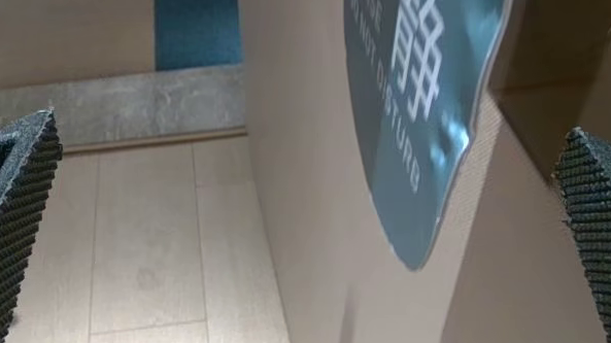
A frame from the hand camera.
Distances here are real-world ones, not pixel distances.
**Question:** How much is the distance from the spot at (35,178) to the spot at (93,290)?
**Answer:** 110.3 cm

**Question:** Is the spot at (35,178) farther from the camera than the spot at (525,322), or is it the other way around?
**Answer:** the spot at (525,322)

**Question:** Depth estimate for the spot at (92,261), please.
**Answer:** 117.9 cm

